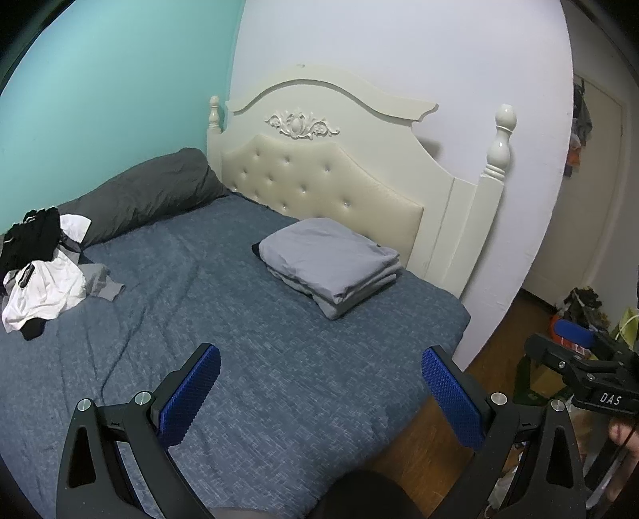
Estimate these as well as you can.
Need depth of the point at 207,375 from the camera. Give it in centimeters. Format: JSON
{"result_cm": 9.7}
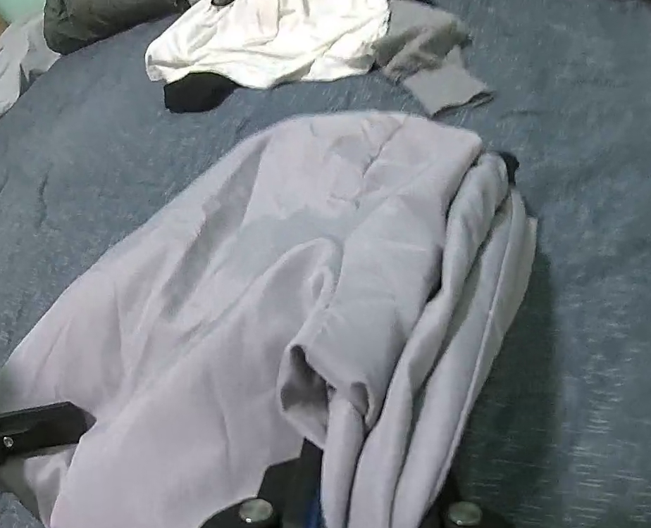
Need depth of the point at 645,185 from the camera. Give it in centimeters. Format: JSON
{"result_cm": 32.4}
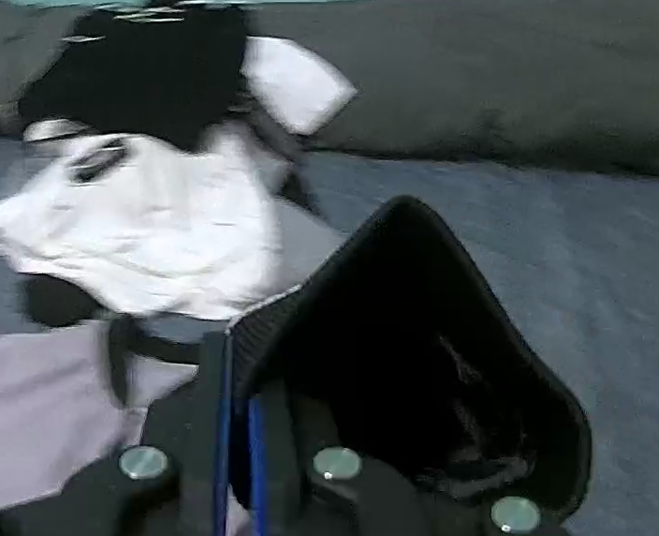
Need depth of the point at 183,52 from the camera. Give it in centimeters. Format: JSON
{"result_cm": 81.3}
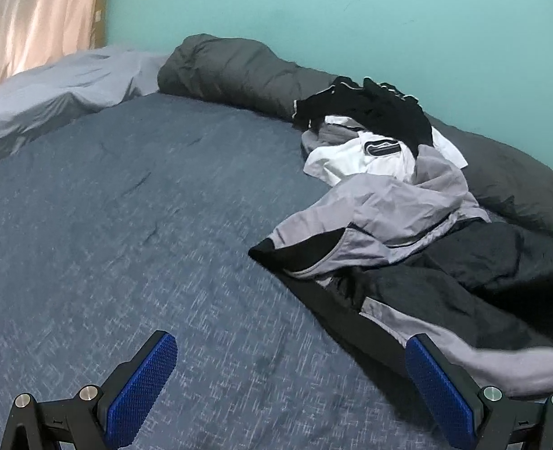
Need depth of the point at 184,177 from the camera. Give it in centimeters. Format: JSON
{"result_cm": 52.3}
